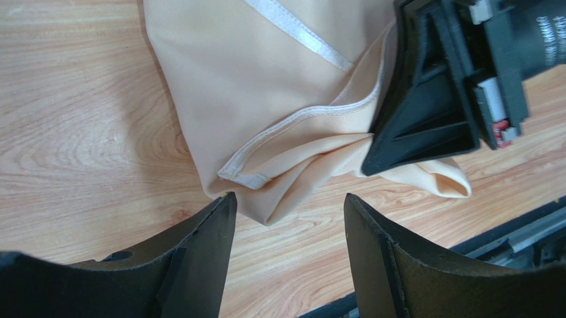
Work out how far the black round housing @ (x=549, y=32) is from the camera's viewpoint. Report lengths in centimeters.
14.8
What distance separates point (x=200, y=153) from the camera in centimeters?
18.7
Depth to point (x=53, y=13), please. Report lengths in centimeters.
15.1
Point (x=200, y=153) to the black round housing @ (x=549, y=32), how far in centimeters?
20.1
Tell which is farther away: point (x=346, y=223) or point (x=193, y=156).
point (x=193, y=156)
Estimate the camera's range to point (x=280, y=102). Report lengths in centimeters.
20.4
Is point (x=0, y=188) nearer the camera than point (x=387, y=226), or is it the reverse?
point (x=387, y=226)
